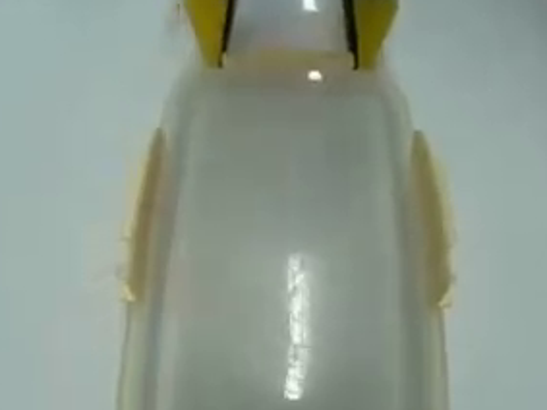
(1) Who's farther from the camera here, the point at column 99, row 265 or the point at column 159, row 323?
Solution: Ranking the point at column 99, row 265 and the point at column 159, row 323 by depth, the farther comes out as the point at column 99, row 265.
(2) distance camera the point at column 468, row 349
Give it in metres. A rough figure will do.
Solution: In camera coordinates, the point at column 468, row 349 has a depth of 0.13 m.
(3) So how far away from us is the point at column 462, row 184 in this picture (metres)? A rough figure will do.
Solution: Judging by eye, the point at column 462, row 184 is 0.17 m from the camera.
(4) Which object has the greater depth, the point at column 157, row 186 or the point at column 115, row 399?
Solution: Measured from the camera, the farther of the point at column 157, row 186 and the point at column 115, row 399 is the point at column 157, row 186.
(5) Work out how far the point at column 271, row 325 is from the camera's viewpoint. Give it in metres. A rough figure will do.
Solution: From the viewpoint of this photo, the point at column 271, row 325 is 0.13 m away.
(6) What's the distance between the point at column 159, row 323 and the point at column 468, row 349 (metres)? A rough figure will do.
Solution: The point at column 159, row 323 and the point at column 468, row 349 are 0.11 m apart.
